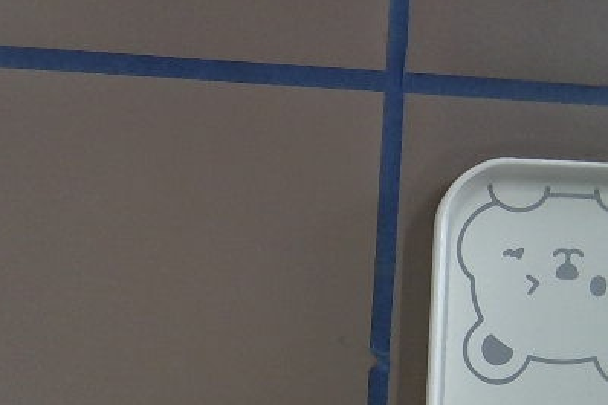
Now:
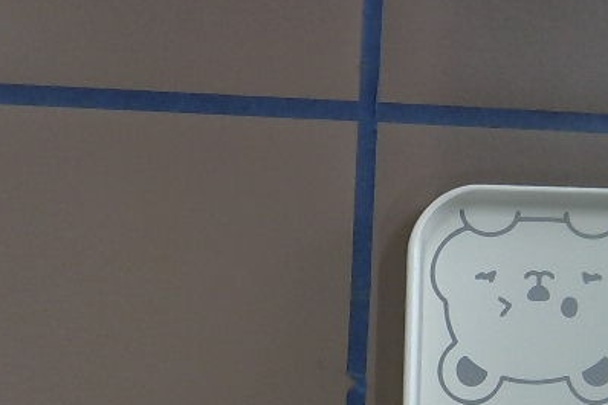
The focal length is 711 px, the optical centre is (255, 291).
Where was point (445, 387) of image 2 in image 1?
[470, 366]
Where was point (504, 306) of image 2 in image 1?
[532, 284]
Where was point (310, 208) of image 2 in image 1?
[335, 180]
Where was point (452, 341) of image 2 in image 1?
[479, 319]
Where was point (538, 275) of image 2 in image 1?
[567, 253]
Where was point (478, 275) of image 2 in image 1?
[506, 252]
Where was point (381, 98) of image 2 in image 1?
[408, 68]
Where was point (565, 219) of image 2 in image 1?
[596, 195]
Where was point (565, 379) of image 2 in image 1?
[593, 360]
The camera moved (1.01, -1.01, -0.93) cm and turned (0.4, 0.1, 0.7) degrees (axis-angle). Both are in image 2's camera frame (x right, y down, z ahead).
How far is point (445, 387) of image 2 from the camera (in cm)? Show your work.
Match in image 1: (470, 366)
Lens distortion: small
With the camera's turn undone = (470, 366) rotated by (-0.4, -0.1, -0.7) degrees = (470, 368)
Shift in x = 470 - 445 = 25 px
Pixels from centre = 470 - 255 = 215 px
Depth = (focal length * move right - pixels from centre * move ahead) / shift = (711 * 1.01 - 215 * (-0.93)) / 25 = (718.11 - (-199.95)) / 25 = 918.06 / 25 = 36.7 cm
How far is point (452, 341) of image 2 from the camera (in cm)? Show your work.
Match in image 1: (479, 319)
Lens distortion: small
With the camera's turn undone = (479, 319) rotated by (-0.4, -0.1, -0.7) degrees = (478, 321)
Shift in x = 478 - 452 = 26 px
Pixels from centre = 478 - 255 = 223 px
Depth = (focal length * move right - pixels from centre * move ahead) / shift = (711 * 1.01 - 223 * (-0.93)) / 26 = (718.11 - (-207.39)) / 26 = 925.5 / 26 = 35.6 cm
